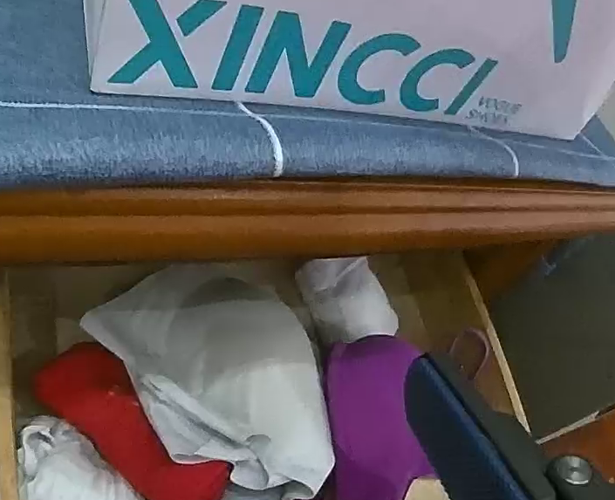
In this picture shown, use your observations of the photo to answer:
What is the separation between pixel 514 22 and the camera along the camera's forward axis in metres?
0.199

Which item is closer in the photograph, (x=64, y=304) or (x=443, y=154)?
(x=443, y=154)

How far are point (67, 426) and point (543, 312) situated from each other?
46.5cm

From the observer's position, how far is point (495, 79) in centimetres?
23.0

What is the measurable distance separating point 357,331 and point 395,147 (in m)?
0.234

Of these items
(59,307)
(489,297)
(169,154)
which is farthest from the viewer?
(489,297)

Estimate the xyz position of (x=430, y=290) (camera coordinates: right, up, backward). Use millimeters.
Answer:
(110, -36, -471)

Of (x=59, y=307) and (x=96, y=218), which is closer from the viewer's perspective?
(x=96, y=218)

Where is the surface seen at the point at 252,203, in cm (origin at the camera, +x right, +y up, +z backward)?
(-1.8, 1.5, -17.6)

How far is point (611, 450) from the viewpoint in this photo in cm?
91.2

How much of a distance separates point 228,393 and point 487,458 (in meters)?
0.226

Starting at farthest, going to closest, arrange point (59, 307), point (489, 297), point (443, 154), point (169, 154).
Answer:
point (489, 297) > point (59, 307) > point (443, 154) > point (169, 154)

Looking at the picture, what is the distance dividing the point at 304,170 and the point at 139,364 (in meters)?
0.171

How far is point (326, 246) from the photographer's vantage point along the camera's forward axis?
203mm

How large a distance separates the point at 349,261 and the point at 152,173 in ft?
0.934

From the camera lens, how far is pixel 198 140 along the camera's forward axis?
0.158 m

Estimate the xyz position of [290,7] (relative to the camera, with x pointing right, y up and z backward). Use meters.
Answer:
(-0.003, 0.078, -0.163)

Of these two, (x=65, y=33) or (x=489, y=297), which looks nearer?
(x=65, y=33)

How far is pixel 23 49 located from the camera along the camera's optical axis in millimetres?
162

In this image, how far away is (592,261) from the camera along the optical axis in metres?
0.477

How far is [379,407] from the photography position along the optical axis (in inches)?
12.77

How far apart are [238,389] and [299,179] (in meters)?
0.159

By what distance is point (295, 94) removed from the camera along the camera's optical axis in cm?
19.9
